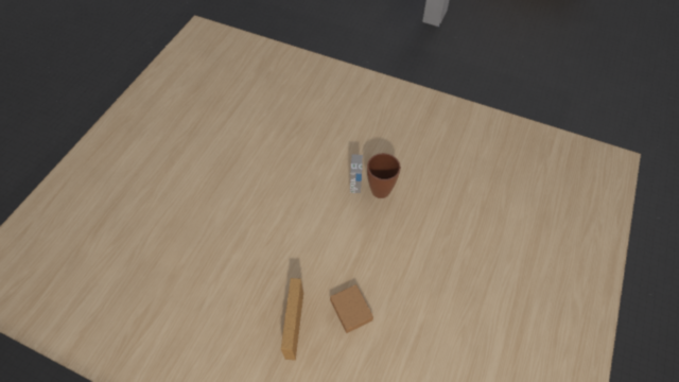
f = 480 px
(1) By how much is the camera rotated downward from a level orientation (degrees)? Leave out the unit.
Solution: 58
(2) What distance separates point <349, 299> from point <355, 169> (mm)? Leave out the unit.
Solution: 216
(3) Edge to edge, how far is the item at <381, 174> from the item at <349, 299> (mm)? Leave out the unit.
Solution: 166
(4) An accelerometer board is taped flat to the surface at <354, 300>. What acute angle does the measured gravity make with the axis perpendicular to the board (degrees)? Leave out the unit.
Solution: 0
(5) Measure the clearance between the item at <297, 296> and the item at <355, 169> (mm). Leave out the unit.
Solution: 201
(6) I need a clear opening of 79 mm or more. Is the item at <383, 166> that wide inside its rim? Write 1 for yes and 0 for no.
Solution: 0
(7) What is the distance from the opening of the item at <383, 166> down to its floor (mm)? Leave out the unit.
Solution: 70
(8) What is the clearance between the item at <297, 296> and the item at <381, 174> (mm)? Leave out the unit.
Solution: 204
